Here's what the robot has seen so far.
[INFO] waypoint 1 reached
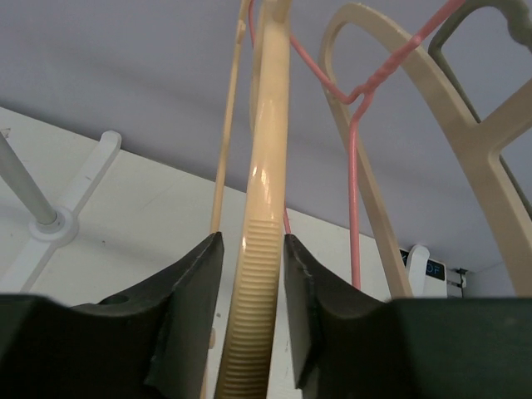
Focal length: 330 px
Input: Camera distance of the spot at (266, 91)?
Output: roughly 15 centimeters
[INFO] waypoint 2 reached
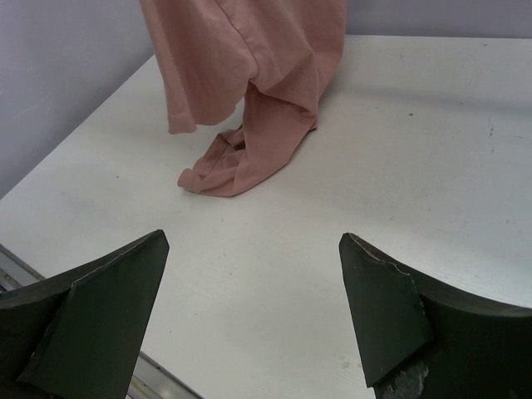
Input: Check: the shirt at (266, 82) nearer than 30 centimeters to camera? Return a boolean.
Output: false
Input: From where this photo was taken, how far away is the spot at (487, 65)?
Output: roughly 53 centimeters
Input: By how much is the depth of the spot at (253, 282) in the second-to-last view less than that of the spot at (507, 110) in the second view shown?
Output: 35 centimeters
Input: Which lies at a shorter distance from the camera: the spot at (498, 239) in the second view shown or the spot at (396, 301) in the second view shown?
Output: the spot at (396, 301) in the second view shown
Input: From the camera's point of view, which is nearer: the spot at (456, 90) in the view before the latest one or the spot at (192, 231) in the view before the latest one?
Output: the spot at (456, 90) in the view before the latest one
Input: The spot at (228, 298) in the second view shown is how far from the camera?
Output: roughly 41 centimeters
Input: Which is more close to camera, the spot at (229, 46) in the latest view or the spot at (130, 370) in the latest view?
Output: the spot at (130, 370) in the latest view
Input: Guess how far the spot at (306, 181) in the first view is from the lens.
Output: roughly 55 centimeters
